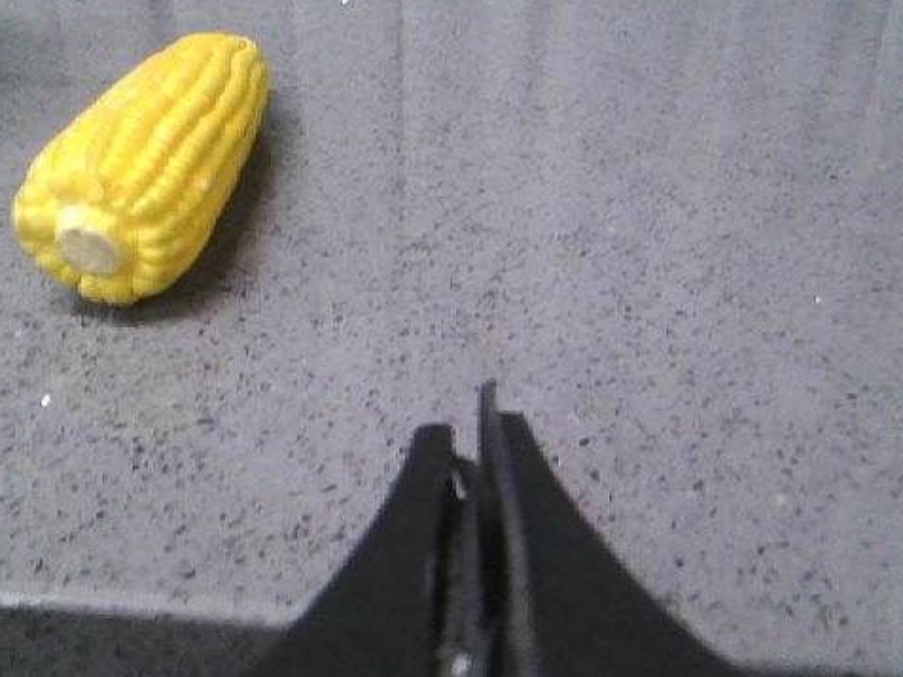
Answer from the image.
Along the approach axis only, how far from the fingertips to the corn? roughly 5.5 inches
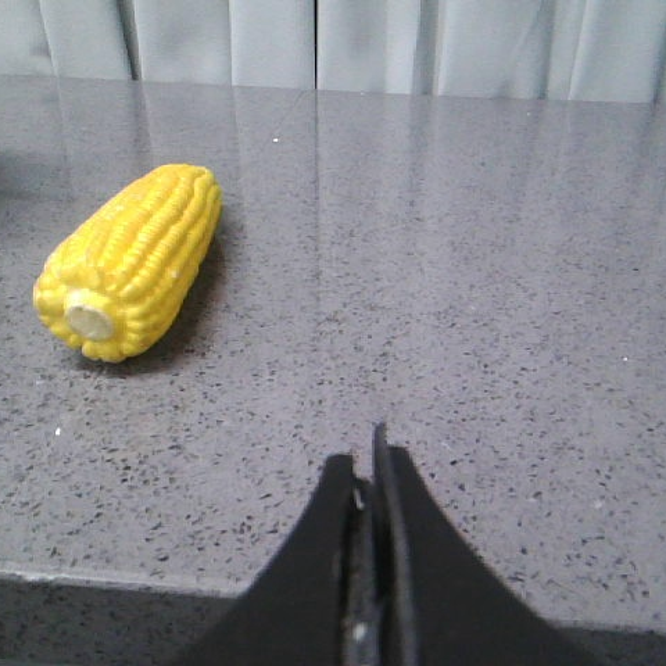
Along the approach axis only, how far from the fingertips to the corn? roughly 5.5 inches
